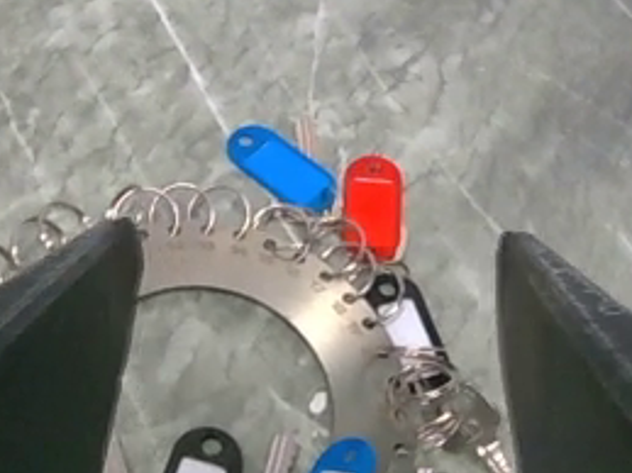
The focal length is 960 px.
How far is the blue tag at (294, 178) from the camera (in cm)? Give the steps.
Physical size ≈ 4.8 cm
Edges: (232, 134), (331, 205)
Size in pixels = √((331 - 232)² + (205 - 134)²) = 122 px
Distance = focal length · physical size / size in pixels = 960 · 4.8 / 122 = 37.8 cm
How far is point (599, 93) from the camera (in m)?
0.44
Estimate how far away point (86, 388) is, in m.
0.12
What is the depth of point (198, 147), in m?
0.37
